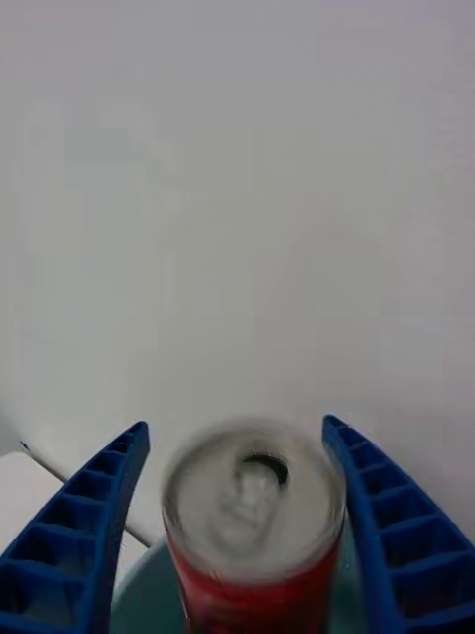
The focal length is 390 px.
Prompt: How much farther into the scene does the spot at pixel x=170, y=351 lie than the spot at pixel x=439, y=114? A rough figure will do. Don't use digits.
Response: Fifteen centimetres.

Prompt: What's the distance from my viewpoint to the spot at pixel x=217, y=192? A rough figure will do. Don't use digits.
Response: Eighteen centimetres.

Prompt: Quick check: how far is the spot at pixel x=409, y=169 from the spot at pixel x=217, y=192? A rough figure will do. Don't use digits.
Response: Nine centimetres.

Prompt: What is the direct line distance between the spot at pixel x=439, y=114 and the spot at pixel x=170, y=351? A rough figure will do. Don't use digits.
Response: Twenty centimetres.

